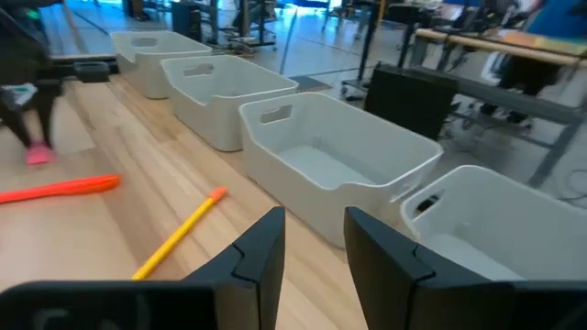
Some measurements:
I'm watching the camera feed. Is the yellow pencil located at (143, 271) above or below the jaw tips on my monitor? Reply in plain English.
The yellow pencil located at (143, 271) appears below the jaw tips in the photo.
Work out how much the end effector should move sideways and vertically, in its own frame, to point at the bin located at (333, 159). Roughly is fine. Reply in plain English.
The sideways and vertical offset from the gripper's axis to the bin located at (333, 159) is 0.05 m right and 0.08 m down.
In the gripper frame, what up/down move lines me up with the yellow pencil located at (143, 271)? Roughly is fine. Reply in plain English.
The up/down offset of the yellow pencil located at (143, 271) from the tool axis, in the gripper's frame, is 0.10 m down.
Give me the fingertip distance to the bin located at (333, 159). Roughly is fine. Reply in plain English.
The separation between the fingertips and the bin located at (333, 159) measures 0.31 m.
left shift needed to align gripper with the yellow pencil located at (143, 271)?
yes
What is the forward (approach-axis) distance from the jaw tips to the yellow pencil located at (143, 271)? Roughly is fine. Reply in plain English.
The fingertips would draw even with the yellow pencil located at (143, 271) after a forward move of 0.09 m.
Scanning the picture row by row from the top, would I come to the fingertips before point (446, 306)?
Yes.
